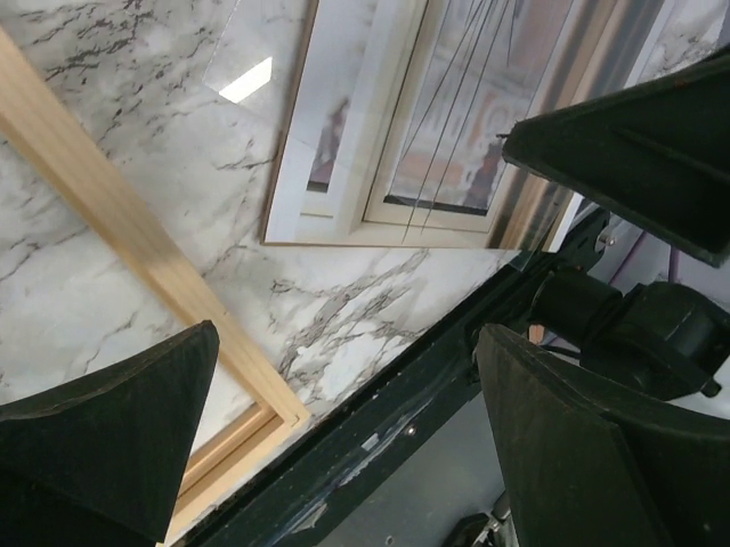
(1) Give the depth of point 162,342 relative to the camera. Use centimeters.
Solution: about 12.0 cm
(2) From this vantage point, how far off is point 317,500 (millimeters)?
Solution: about 364 mm
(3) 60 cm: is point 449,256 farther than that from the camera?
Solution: no
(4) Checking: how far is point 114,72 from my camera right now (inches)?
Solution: about 5.8 in
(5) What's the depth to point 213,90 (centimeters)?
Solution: about 17.0 cm
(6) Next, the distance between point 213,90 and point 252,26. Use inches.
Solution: about 1.1 in
